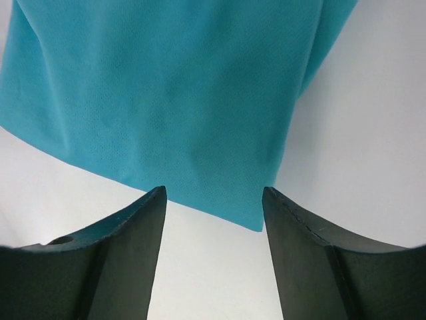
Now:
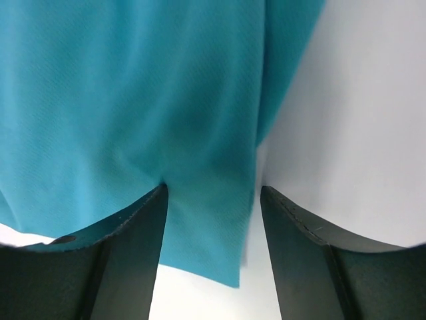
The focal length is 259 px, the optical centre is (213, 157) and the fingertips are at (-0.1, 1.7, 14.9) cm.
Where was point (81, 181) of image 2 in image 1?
[138, 123]
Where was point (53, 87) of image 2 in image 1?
[132, 33]
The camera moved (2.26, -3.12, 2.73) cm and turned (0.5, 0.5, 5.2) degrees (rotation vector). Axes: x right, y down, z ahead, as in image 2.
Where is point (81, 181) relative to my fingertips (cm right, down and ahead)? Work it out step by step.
In image 1: (138, 123)
Lens distortion: small
Corrected for the turn = (138, 123) rotated by (-0.5, -0.5, -5.2) degrees = (133, 132)
Shift in x = 133 − 81 = 52 px
Pixels from centre = 133 − 213 = -80 px
Depth = (focal length × move right − pixels from centre × move ahead) / shift = (259 × 2.26 − (-80) × 2.73) / 52 = (585.34 − (-218.4)) / 52 = 803.74 / 52 = 15.5 cm
Right of the camera = (x − centre x) × depth / focal length = (81 − 213) × 15.5 / 259 = -7.9 cm
Down from the camera = (y − centre y) × depth / focal length = (181 − 157) × 15.5 / 259 = 1.4 cm
From the fingertips = (right, down, depth) − fingertips = (-7.9, 1.4, 15.5) − (-0.1, 1.7, 14.9) = (-7.8, -0.3, 0.6) cm
Between the fingers? no
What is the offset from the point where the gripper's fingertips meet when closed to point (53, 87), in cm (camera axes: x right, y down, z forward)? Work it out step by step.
In image 1: (132, 33)
Lens distortion: small
Corrected for the turn = (132, 33) rotated by (-0.5, -0.5, -5.2) degrees = (119, 43)
Shift in x = 119 − 53 = 66 px
Pixels from centre = 119 − 213 = -94 px
Depth = (focal length × move right − pixels from centre × move ahead) / shift = (259 × 2.26 − (-94) × 2.73) / 66 = (585.34 − (-256.62)) / 66 = 841.96 / 66 = 12.8 cm
Right of the camera = (x − centre x) × depth / focal length = (53 − 213) × 12.8 / 259 = -7.9 cm
Down from the camera = (y − centre y) × depth / focal length = (87 − 157) × 12.8 / 259 = -3.5 cm
From the fingertips = (right, down, depth) − fingertips = (-7.9, -3.5, 12.8) − (-0.1, 1.7, 14.9) = (-7.8, -5.2, -2.1) cm
Between the fingers? no
